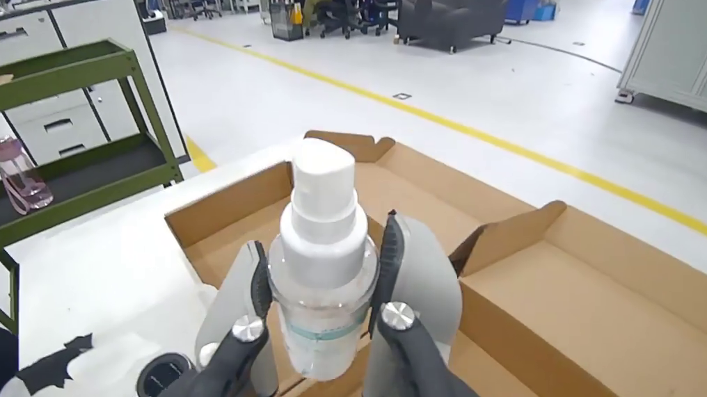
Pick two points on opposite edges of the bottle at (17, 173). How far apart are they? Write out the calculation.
Real size: about 9.3 cm
Opposite edges: (3, 181), (34, 166)
Apparent size = sqrt((34 - 3)^2 + (181 - 166)^2) = 34 px
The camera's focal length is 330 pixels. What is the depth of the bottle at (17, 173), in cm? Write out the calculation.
Distance = focal length * real size / apparent size = 330 * 9.3 / 34 = 90.3 cm
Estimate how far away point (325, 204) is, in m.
0.09
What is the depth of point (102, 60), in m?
0.77
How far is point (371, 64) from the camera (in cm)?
291.3
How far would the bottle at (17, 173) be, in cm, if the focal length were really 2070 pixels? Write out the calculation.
Distance = focal length * real size / apparent size = 2070 * 9.3 / 34 = 566.2 cm
